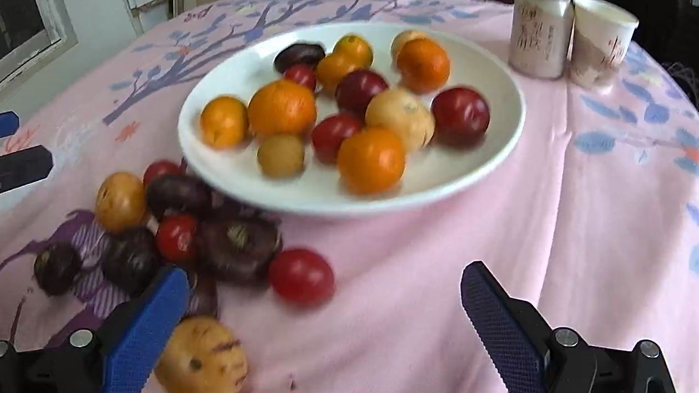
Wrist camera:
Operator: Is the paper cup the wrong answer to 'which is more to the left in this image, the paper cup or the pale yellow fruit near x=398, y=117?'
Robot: Yes
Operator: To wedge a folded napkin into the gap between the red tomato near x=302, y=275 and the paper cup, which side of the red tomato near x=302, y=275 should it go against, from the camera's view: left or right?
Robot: Right
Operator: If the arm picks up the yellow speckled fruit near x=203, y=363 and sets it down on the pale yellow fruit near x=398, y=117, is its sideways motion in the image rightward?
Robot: Yes
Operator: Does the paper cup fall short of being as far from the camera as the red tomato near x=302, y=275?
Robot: No
